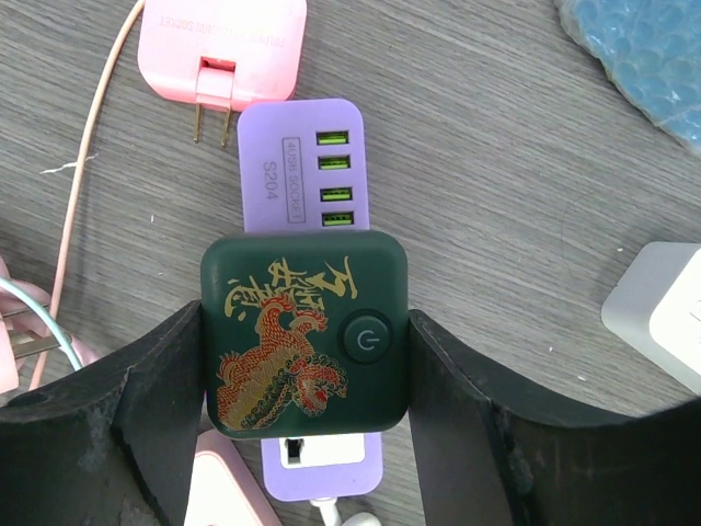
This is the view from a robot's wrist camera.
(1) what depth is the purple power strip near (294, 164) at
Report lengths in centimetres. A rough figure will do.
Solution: 16 centimeters
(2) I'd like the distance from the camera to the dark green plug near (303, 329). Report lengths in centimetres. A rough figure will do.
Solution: 13 centimeters
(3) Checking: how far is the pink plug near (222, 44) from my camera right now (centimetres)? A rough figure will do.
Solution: 17 centimeters
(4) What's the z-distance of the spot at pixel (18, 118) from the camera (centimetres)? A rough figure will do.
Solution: 17 centimeters
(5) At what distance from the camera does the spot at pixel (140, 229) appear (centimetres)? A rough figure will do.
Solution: 18 centimeters
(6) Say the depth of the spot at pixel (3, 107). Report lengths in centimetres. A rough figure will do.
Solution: 17 centimeters
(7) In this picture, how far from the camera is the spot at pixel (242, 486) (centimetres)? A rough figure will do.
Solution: 18 centimeters
